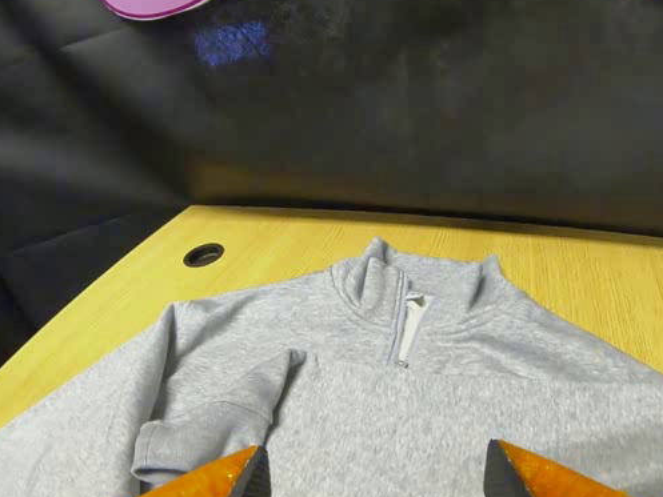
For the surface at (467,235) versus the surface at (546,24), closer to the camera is the surface at (546,24).
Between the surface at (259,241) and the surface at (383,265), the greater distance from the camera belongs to the surface at (259,241).
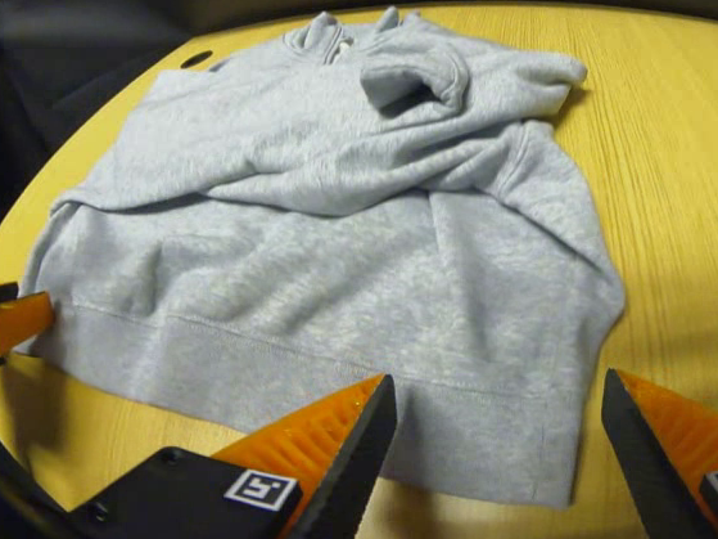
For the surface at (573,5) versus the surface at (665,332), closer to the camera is the surface at (665,332).
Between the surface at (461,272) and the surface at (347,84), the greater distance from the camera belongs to the surface at (347,84).
